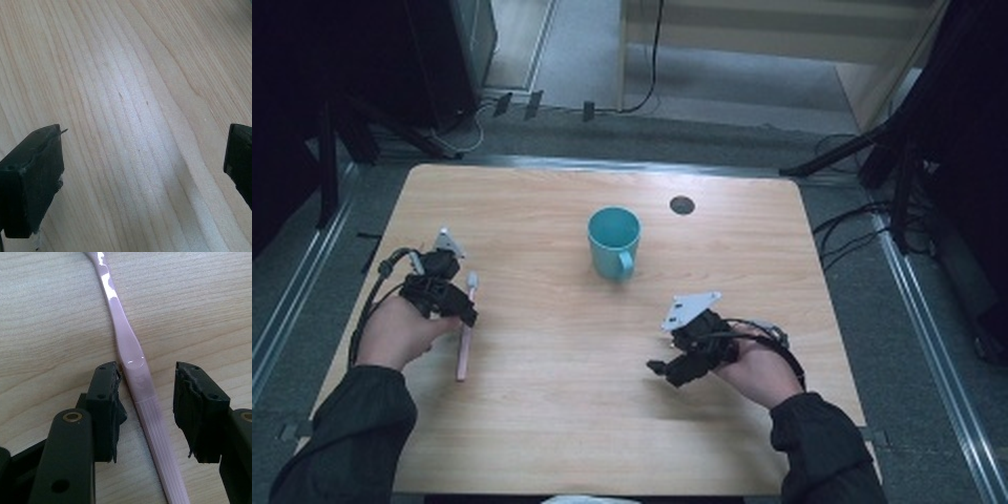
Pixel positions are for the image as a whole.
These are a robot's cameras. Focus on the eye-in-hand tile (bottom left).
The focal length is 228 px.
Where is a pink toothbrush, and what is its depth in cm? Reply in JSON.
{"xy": [136, 364], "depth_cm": 11.9}
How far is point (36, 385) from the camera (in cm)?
11.6
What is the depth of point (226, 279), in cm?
12.0
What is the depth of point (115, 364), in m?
0.111
